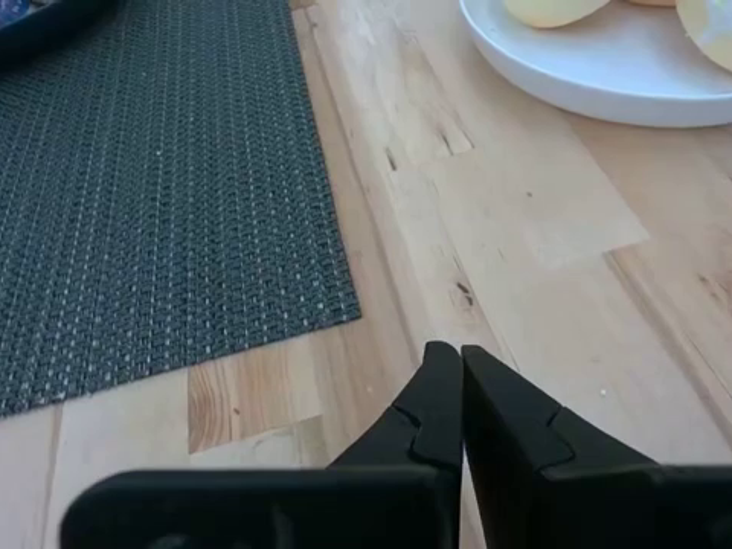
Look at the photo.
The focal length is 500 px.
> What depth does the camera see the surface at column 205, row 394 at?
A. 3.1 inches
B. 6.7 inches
B
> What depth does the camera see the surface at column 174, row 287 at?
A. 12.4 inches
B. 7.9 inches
B
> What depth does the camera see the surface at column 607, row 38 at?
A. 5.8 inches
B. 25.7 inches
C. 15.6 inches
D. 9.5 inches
D
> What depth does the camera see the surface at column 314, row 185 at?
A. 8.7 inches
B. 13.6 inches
A
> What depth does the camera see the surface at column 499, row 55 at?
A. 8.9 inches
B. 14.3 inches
A
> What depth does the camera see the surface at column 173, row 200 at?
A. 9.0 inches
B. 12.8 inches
A
